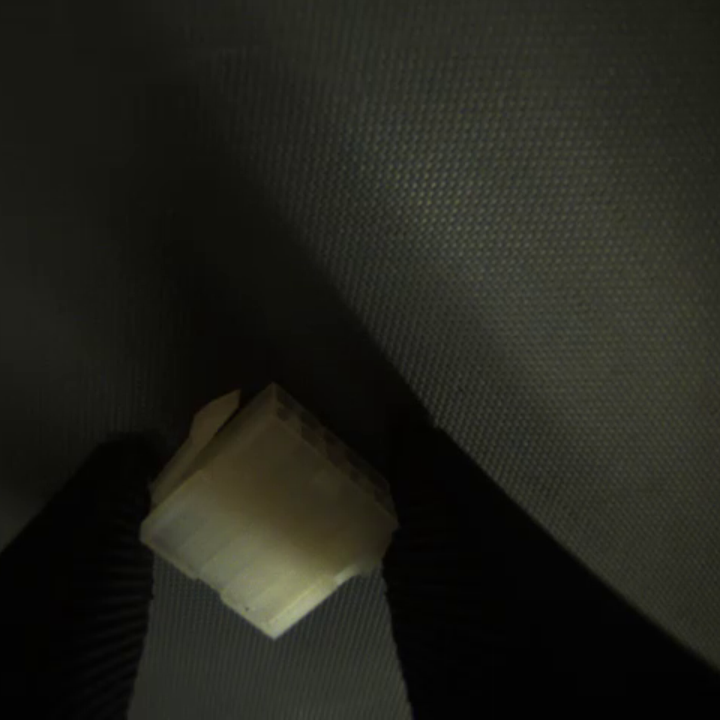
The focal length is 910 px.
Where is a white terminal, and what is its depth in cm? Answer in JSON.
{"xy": [269, 525], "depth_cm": 11.7}
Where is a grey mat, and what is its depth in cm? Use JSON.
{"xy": [461, 225], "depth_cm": 11.8}
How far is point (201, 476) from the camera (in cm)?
11.4
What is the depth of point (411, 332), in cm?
12.4
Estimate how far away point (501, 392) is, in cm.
12.7
